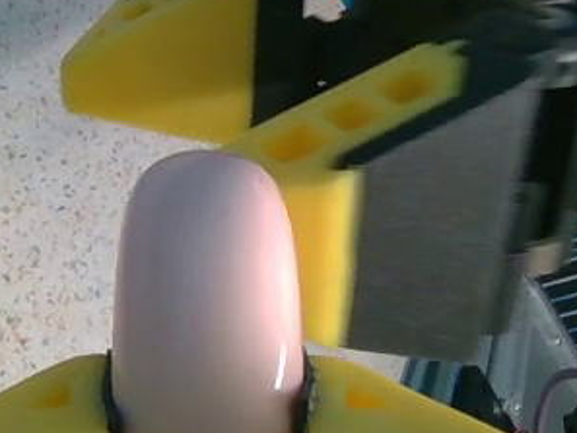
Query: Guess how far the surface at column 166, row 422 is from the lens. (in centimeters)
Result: Somewhere near 7.6 cm.
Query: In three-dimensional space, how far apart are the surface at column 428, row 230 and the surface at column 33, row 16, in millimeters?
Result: About 255 mm, straight-line.
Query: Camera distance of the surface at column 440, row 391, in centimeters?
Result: The camera is 53.1 cm from the surface at column 440, row 391.
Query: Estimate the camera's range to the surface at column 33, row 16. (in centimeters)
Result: Close to 32.7 cm.
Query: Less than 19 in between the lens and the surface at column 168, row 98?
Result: Yep.
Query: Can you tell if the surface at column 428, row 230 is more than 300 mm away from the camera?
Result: Nope.
